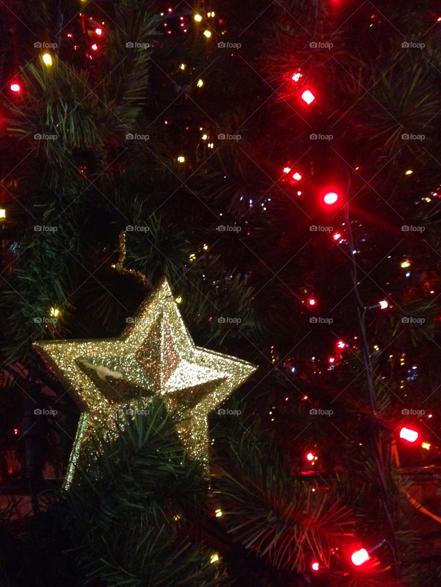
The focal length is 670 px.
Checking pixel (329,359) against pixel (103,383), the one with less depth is pixel (103,383).
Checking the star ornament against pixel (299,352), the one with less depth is the star ornament.
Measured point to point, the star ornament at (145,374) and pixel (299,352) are 5 in apart.
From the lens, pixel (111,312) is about 18 in away.
